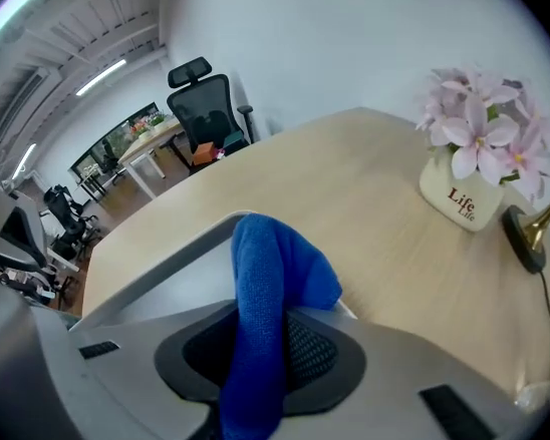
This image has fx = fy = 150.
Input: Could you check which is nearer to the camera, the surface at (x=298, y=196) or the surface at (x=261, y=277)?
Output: the surface at (x=261, y=277)
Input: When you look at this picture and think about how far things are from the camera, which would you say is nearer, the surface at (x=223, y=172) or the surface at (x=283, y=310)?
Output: the surface at (x=283, y=310)
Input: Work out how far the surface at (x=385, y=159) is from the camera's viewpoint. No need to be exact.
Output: about 24 centimetres
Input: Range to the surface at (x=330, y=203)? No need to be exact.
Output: about 19 centimetres
